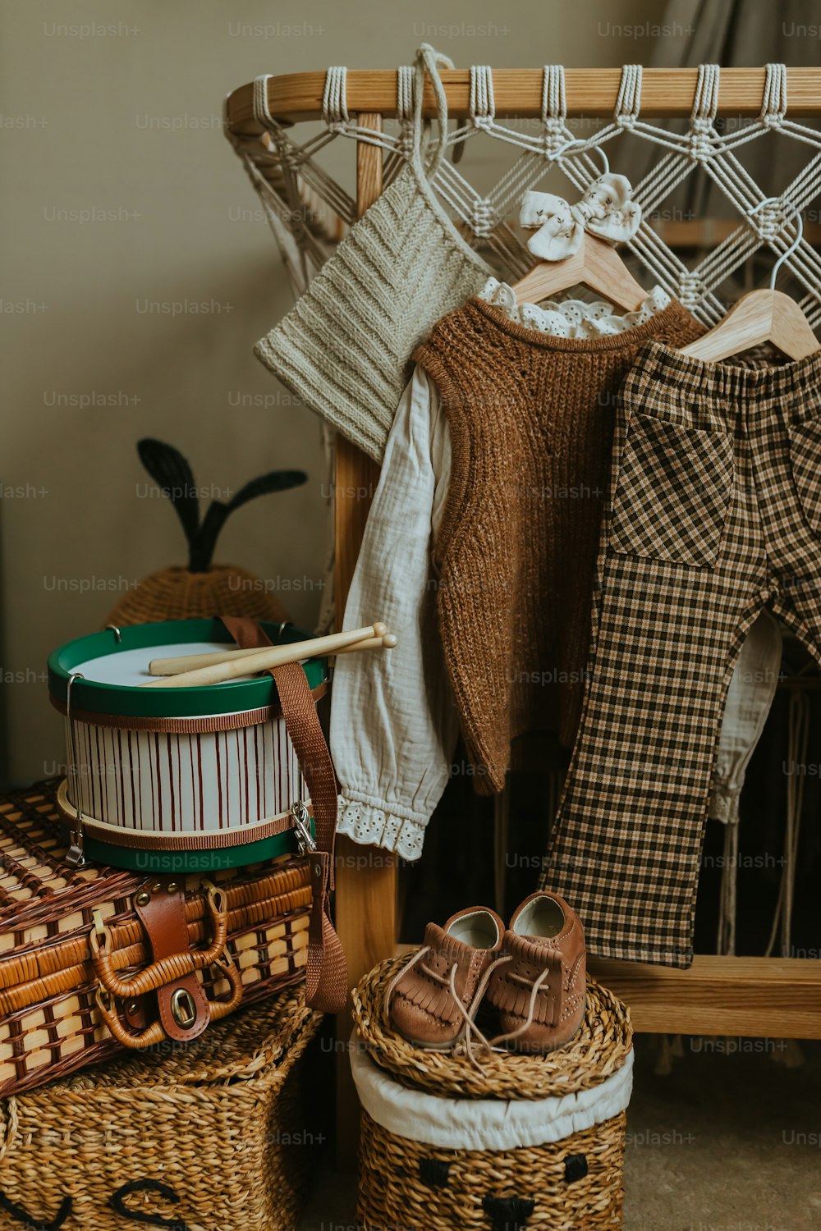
To pick up the basket with knit ears near [202, 542], how wide is it across? -> 0.17 meters
Quick one: is the toy drum near [176, 755] under 0.4 meters wide? -> yes
Can you tell me which is farther away, the wooden drumstick near [261, 660] or the basket with knit ears near [202, 542]? -> the basket with knit ears
